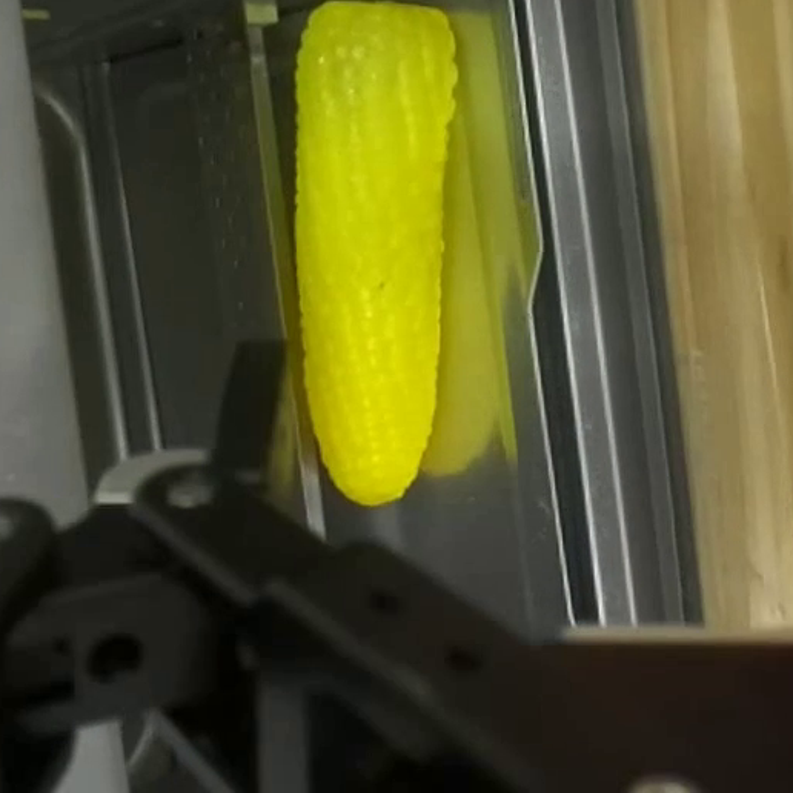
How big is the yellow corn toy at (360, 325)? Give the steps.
True size ≈ 15.8 cm
Edges: (350, 499), (380, 3)
Size in the image = √((380 - 350)² + (499 - 3)²) = 497 px
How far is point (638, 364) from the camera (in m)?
0.314
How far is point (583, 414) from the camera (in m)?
0.315
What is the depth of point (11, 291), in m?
0.205
